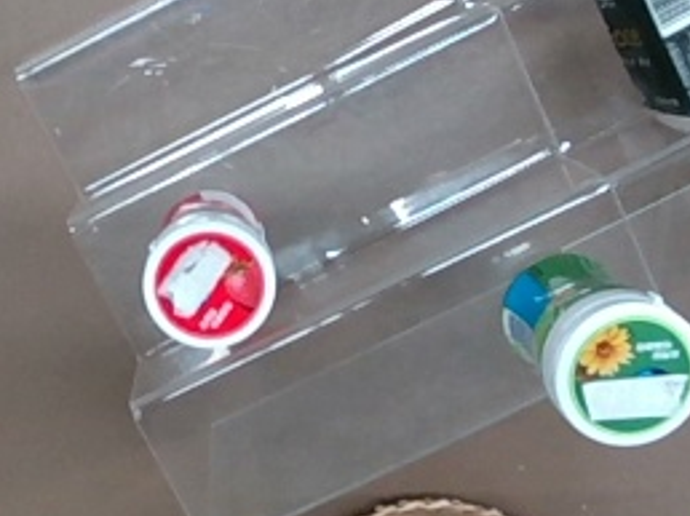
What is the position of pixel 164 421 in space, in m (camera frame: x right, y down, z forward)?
(-0.092, 0.083, 0.541)

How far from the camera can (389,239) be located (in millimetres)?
591

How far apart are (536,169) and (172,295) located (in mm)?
255

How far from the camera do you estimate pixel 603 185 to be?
1.715ft

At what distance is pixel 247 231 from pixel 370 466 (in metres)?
0.165

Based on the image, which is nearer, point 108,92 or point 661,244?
point 661,244

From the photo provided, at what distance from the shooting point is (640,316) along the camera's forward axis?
35.9cm

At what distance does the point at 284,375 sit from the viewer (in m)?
0.590

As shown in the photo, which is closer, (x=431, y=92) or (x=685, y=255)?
(x=685, y=255)

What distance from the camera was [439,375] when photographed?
1.774 feet

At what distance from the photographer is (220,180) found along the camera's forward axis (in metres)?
0.570

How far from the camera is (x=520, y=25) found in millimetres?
569

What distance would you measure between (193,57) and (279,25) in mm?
48

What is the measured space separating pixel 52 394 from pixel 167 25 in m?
0.218

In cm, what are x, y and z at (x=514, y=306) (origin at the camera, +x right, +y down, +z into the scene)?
(6.5, 1.8, 42.2)

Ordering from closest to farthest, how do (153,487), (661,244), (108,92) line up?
(661,244) → (108,92) → (153,487)

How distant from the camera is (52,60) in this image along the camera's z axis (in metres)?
0.545

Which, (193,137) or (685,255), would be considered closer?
(685,255)

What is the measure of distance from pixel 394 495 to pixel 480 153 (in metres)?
0.205

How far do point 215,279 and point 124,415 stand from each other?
226mm

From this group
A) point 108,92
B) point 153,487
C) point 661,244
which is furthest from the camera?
point 153,487

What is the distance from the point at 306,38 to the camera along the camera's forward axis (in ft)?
1.823

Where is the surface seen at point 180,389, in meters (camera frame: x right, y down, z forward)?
(-0.078, 0.062, 0.500)
